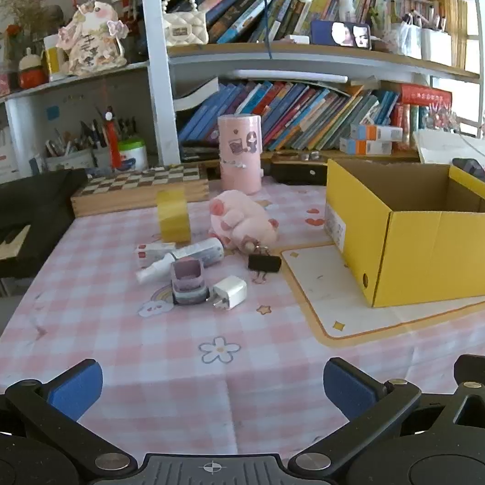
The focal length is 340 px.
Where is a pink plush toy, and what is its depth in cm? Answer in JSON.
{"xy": [241, 224], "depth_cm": 46.0}
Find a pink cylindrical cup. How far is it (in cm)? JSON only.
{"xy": [239, 130], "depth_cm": 62.6}
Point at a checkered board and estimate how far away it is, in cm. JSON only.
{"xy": [135, 189], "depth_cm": 65.6}
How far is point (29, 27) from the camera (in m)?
0.653
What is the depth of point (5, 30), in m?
0.688
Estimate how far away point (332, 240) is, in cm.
50.1
